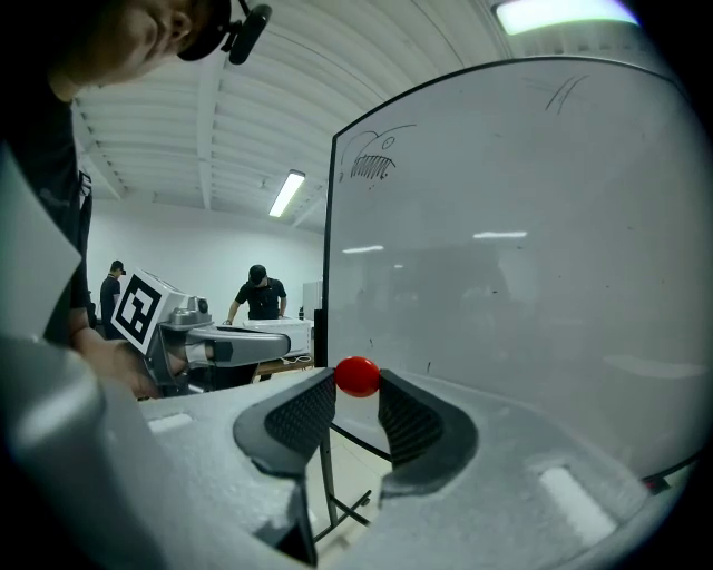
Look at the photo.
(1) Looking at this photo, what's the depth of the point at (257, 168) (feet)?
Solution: 6
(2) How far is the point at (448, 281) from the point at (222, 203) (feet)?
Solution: 13
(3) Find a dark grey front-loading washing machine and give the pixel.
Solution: Not visible.
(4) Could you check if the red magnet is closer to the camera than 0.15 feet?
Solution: No.
